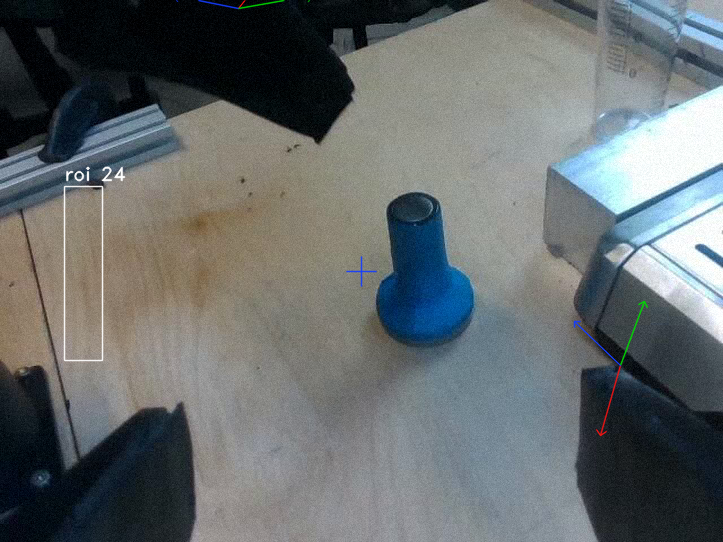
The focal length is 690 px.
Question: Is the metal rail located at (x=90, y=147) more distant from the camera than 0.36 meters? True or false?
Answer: true

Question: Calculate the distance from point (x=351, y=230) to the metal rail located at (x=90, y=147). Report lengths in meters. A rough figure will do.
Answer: Close to 0.21 meters.

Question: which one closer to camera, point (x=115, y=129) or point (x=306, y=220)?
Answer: Point (x=306, y=220), it seems.

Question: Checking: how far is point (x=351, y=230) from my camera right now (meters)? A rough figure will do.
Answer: Depth: 0.42 meters.

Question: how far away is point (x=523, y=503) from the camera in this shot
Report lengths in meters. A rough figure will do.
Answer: It's roughly 0.28 meters from the lens.

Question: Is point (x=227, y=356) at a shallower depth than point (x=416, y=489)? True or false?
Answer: false

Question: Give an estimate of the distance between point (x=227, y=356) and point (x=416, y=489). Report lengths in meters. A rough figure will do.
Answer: About 0.13 meters apart.

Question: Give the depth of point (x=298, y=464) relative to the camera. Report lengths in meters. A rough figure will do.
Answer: Roughly 0.31 meters from the viewpoint.

